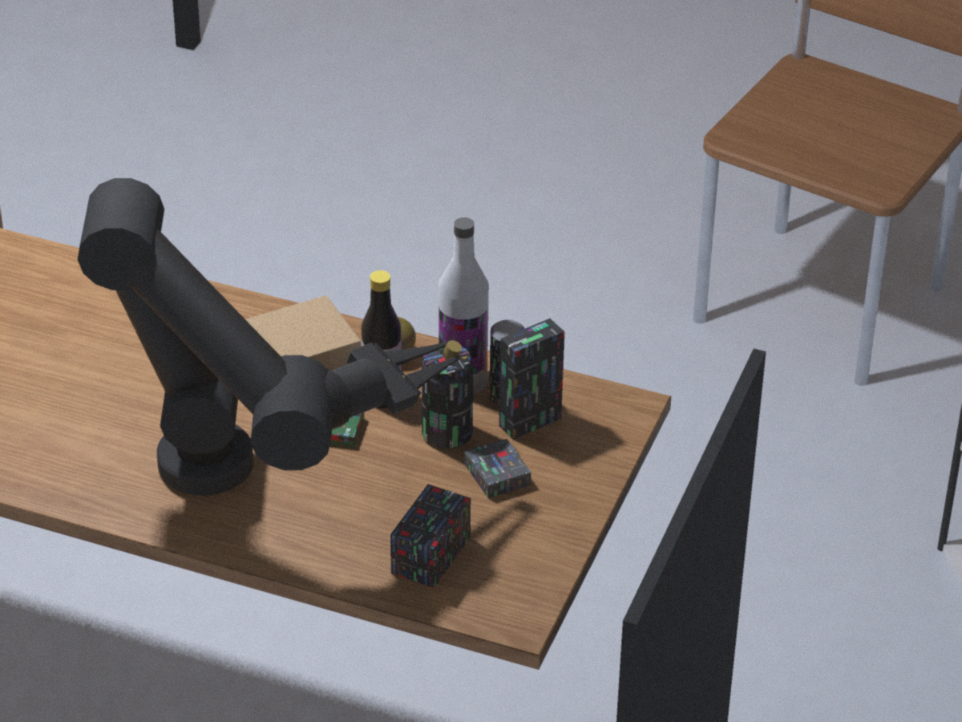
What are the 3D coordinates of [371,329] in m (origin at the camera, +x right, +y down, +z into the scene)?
(-0.163, -0.047, 3.854)

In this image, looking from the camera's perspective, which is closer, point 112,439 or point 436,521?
point 436,521

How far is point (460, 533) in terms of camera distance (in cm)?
367.9

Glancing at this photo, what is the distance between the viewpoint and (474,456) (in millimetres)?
3819

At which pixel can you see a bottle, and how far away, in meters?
(466,302), 3.852 meters

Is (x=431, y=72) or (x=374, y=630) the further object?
(x=431, y=72)

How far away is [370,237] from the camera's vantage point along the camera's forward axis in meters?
5.722

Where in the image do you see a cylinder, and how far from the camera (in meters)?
(451,350), 3.686 meters

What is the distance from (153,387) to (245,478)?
0.266 metres

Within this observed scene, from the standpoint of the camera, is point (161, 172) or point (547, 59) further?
point (547, 59)

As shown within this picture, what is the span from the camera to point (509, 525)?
3743mm

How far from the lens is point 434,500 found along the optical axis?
12.041ft

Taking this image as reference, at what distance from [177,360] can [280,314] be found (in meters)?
0.359

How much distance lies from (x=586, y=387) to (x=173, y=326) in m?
0.752

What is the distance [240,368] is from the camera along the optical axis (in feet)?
11.420

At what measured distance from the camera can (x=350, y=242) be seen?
570.7 cm

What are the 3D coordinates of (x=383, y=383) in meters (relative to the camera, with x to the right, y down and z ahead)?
(-0.135, 0.032, 3.568)

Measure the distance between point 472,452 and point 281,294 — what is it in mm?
1808

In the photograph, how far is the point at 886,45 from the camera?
635.5 centimetres
